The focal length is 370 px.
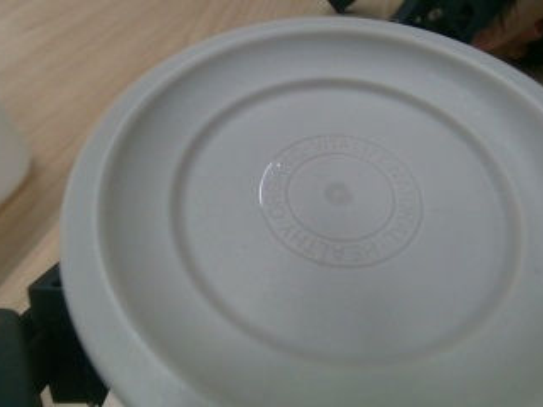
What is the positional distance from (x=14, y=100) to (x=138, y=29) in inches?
3.53

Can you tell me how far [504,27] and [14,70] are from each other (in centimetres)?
26.7

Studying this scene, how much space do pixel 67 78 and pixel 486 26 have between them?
223 mm

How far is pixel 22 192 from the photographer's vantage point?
17.1 centimetres

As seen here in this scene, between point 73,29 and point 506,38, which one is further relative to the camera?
point 73,29

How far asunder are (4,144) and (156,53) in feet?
0.377

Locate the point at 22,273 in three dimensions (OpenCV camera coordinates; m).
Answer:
(-0.098, 0.028, 0.148)

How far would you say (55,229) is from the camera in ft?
0.522

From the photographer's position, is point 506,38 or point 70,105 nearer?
point 506,38

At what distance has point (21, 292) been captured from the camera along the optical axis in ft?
0.470

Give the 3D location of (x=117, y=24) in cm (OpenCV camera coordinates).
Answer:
(-10.5, -12.2, 25.4)

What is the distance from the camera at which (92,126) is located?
0.641ft

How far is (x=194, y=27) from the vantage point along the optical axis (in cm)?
25.0

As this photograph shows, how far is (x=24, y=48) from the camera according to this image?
23.8cm

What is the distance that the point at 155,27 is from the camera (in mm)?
250

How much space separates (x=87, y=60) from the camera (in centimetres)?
23.0

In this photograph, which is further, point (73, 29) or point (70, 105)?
point (73, 29)
